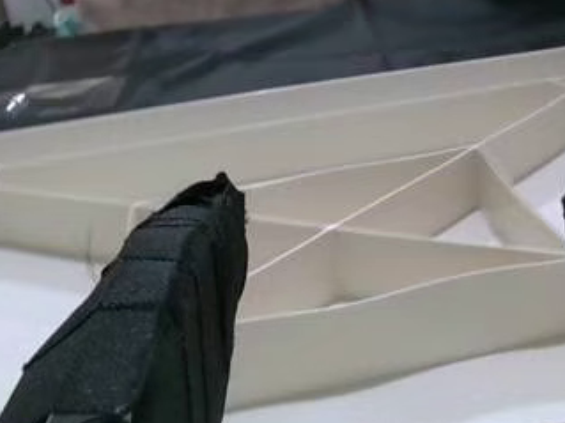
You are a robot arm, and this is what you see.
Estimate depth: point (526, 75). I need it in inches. 18 inches
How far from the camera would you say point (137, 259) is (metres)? 0.08 metres
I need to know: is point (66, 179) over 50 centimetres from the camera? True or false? False
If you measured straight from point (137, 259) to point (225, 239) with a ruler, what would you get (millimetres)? 19 millimetres
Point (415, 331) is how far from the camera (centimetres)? 25 centimetres
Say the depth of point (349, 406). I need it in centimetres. 24 centimetres
